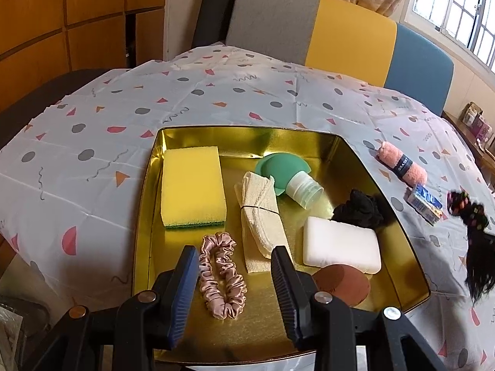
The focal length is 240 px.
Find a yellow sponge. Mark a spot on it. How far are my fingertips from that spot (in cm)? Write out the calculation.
Where the fingertips would meet: at (233, 250), depth ≈ 13.1 cm
Yellow sponge: at (193, 193), depth ≈ 25.4 cm
Ahead = object depth - fingertip depth = 25.4 - 13.1 = 12.3 cm
Right of the fingertips ≈ -4.4 cm
Down from the fingertips ≈ -3.0 cm
Total distance = √(ahead² + right² + down²) = √(12.3² + (-4.4)² + (-3.0)²) = 13.4 cm
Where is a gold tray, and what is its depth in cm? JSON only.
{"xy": [255, 337], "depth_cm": 18.3}
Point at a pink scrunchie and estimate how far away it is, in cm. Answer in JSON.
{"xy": [219, 245], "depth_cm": 22.8}
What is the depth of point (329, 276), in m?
0.193
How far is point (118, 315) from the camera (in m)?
0.064
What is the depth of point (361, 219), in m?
0.251
